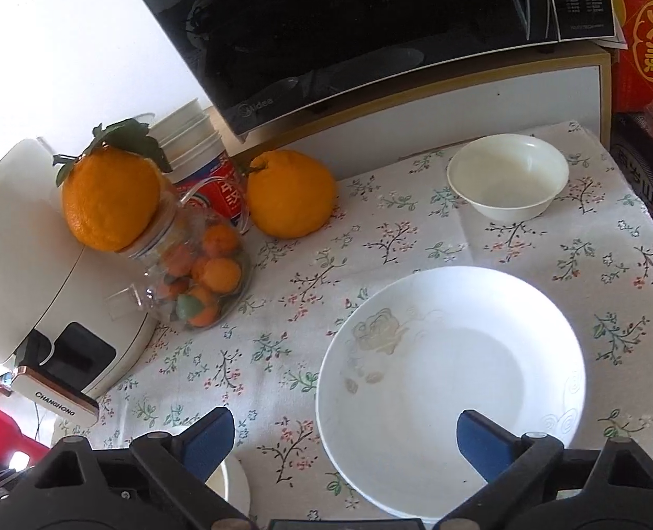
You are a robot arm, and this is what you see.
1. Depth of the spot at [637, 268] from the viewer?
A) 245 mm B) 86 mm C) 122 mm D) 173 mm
A
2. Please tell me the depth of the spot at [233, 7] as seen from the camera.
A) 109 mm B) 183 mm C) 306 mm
C
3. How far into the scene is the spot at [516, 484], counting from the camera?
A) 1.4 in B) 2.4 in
B
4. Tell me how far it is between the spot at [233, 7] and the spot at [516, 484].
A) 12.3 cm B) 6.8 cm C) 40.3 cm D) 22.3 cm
C
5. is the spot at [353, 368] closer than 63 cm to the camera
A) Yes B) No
A
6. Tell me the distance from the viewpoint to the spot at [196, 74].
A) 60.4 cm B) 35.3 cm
B
